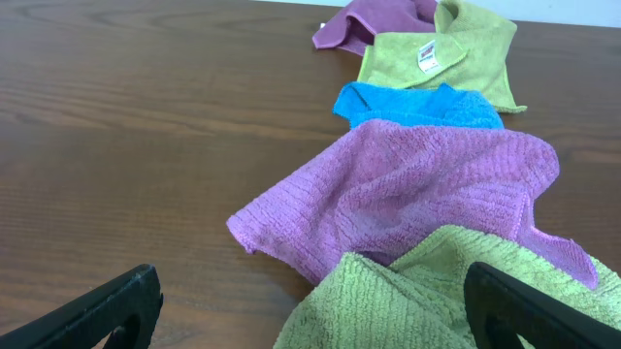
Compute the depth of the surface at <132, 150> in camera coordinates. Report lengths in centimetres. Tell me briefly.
29.5 centimetres, roughly.

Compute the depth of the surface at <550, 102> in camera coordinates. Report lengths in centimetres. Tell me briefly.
38.2 centimetres, roughly.

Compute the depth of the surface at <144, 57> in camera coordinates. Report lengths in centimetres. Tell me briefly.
40.4 centimetres, roughly.

